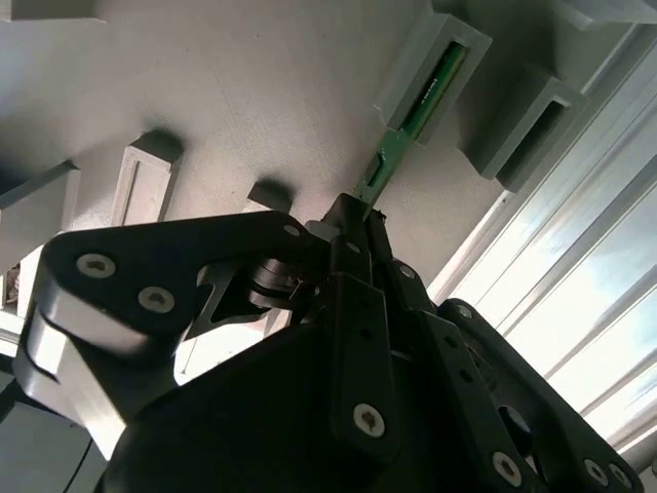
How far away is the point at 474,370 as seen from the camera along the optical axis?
89 mm

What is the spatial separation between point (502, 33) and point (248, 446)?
141 mm

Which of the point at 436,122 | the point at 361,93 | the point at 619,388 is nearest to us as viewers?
the point at 436,122

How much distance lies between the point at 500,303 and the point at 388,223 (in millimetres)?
74

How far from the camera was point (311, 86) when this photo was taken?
0.473 ft

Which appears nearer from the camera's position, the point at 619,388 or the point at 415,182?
the point at 415,182

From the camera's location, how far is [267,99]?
0.147 meters

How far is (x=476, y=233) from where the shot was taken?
0.582 ft

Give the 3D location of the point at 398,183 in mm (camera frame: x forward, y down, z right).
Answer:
(161, -24, 28)

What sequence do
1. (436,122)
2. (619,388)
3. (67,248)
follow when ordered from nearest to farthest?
(67,248) → (436,122) → (619,388)

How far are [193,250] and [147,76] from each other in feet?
0.290

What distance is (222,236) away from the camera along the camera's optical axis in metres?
0.100

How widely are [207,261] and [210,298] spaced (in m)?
0.013

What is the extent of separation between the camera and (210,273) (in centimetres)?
9.5

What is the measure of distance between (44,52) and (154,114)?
0.042m

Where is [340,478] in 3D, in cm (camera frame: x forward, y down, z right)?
(6.2, 3.6, 0.2)

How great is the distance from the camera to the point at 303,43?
0.450ft

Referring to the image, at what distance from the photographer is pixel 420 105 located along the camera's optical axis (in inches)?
4.83

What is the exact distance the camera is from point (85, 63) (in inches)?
5.66

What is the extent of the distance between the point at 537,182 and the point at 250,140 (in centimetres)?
11.5

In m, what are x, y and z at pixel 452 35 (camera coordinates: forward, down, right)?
(0.112, -0.058, 0.035)

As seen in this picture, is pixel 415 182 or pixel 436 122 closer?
pixel 436 122

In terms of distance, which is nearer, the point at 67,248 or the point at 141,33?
the point at 67,248
